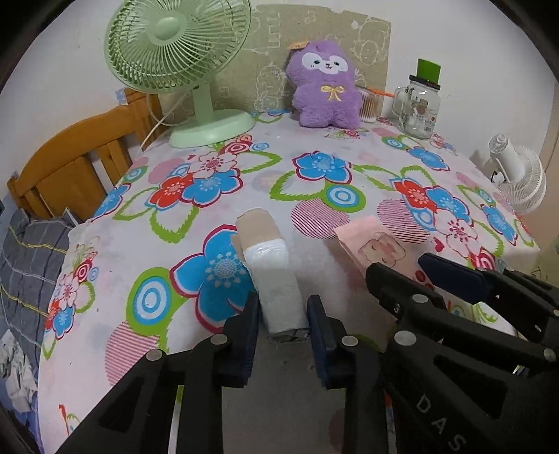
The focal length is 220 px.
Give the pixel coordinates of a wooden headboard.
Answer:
[70, 164]

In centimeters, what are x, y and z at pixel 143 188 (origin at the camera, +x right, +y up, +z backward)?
(-18.9, 7.6, -24.4)

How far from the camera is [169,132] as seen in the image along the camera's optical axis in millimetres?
394

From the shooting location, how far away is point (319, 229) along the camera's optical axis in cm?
18.4

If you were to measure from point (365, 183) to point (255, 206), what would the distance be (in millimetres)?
131

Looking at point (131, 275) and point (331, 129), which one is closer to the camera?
point (131, 275)

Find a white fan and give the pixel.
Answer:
[521, 178]

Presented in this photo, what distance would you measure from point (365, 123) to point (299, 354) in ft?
1.499

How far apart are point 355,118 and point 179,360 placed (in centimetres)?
43.1

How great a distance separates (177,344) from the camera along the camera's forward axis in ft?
0.394

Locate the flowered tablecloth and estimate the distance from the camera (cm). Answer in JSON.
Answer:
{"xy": [314, 217], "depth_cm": 19.3}

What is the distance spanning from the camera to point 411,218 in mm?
192

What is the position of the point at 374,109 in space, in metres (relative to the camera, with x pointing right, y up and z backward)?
(0.203, 0.295, -0.374)

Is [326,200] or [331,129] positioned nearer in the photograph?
[326,200]

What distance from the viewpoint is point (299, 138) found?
12.47 inches

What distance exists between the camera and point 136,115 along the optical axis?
0.353 m

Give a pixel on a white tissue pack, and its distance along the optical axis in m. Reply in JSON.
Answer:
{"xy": [276, 279], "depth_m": 0.119}

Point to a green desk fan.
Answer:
(182,52)

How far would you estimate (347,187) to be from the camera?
0.225m

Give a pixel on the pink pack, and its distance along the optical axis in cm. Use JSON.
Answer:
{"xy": [374, 244], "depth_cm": 13.2}

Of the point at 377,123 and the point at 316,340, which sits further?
the point at 377,123

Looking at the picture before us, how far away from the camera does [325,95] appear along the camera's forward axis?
0.308 m

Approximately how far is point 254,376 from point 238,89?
0.525m
